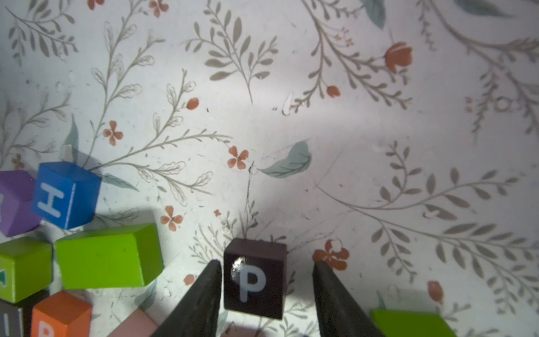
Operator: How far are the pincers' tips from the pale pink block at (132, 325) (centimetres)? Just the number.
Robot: 9.2
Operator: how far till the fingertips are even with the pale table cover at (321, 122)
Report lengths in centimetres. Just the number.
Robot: 3.1
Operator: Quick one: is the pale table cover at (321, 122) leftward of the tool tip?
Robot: nope
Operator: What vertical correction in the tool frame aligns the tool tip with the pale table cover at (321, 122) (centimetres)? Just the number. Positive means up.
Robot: 6.4
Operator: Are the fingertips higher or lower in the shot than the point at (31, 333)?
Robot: higher
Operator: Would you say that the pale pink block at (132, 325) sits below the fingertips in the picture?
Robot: yep
